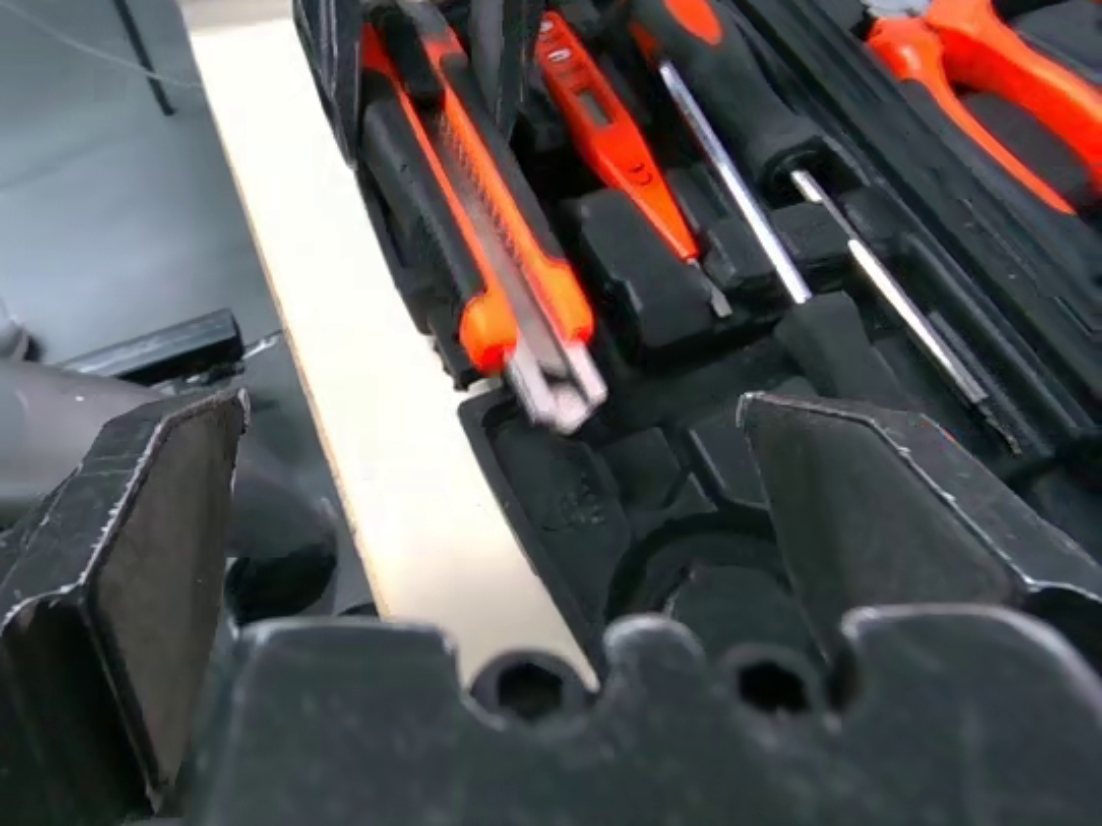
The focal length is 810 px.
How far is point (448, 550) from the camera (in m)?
0.198
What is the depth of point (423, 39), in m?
0.224
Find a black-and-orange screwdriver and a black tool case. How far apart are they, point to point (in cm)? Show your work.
Black-and-orange screwdriver: pixel (610, 145), depth ≈ 23.3 cm
Black tool case: pixel (639, 515), depth ≈ 18.6 cm
Offset in the image plane ≈ 9.9 cm
Depth offset = 23.3 - 18.6 = 4.7 cm
Straight-line distance = √(offset in the image plane² + depth offset²) = √(9.9² + 4.7²) = 11.0 cm
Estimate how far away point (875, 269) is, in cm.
21.0
